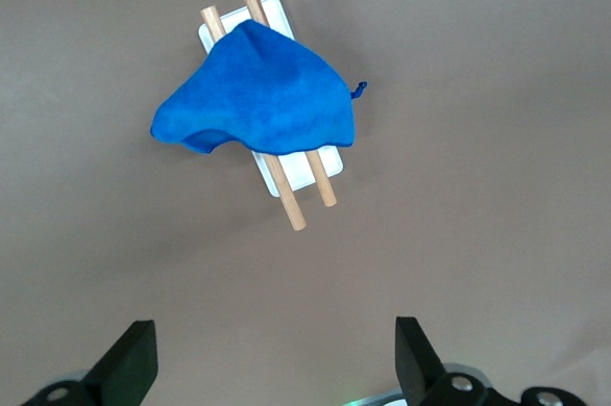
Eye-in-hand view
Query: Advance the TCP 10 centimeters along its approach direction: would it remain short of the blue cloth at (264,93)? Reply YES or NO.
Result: YES
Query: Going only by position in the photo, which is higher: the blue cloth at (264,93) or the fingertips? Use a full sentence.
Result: In the photo, the blue cloth at (264,93) appears higher than the fingertips.
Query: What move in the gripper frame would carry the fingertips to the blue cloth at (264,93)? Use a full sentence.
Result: You'd move 2.6 centimeters to the left, 11.7 centimeters up and 22.1 centimeters forward.
